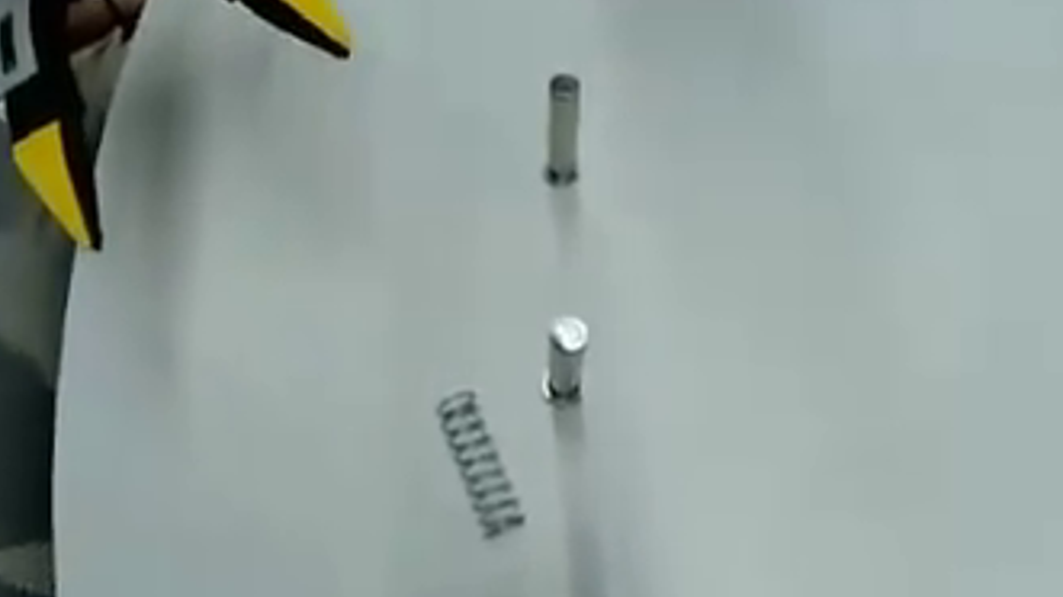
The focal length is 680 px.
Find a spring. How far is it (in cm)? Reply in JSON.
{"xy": [496, 505], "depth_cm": 24.2}
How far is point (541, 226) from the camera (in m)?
0.280
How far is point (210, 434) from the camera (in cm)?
25.0
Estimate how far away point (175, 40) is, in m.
0.311
